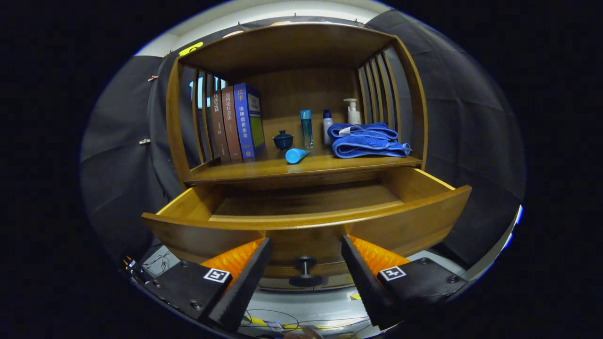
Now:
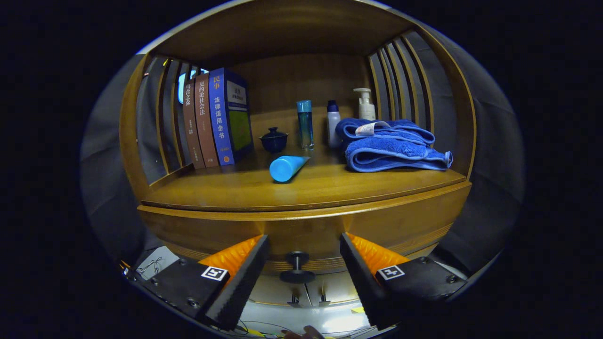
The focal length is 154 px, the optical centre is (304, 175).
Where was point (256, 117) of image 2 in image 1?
[268, 122]
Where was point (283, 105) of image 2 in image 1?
[289, 112]
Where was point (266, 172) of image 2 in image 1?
[280, 160]
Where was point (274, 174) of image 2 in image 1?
[288, 158]
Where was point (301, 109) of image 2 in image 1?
[303, 116]
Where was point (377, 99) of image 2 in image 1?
[363, 106]
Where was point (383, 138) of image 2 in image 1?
[356, 136]
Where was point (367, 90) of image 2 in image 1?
[354, 100]
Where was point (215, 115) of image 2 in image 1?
[240, 120]
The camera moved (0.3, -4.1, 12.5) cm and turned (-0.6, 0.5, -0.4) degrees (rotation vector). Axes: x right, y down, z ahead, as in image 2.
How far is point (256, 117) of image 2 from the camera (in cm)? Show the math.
In image 1: (268, 122)
Lens distortion: too large to triangulate
Depth by eye ≈ 42.7 cm
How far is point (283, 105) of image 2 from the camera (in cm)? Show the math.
In image 1: (289, 112)
Lens distortion: too large to triangulate
Depth by eye ≈ 41.4 cm
